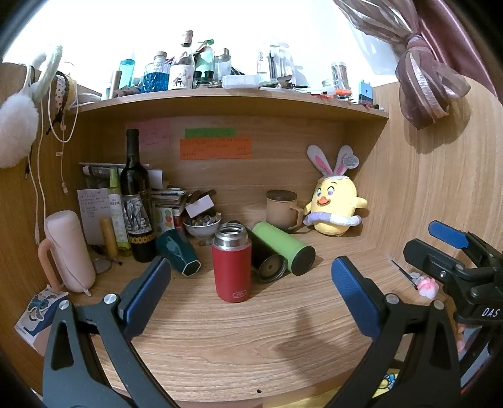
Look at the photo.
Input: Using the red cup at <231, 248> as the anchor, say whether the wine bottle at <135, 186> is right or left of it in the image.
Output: left
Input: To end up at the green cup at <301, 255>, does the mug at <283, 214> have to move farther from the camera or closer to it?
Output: closer
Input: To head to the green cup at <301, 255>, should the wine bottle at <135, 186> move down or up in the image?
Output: down
